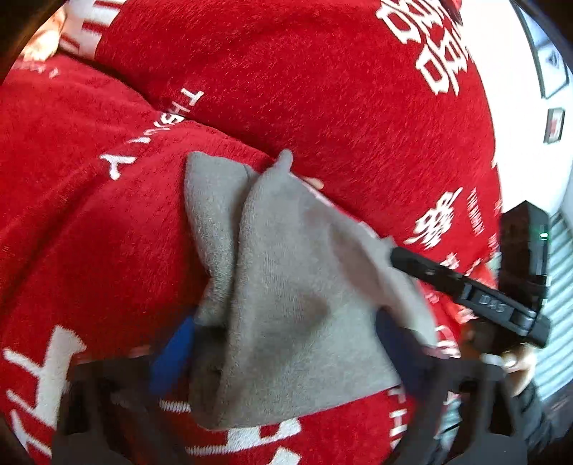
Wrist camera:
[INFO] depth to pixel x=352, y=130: 28 centimeters
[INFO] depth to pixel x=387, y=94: 25 centimeters
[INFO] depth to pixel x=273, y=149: 30 centimeters
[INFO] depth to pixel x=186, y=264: 12 centimeters
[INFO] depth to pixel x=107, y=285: 9 centimeters
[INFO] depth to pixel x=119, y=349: 7 centimeters
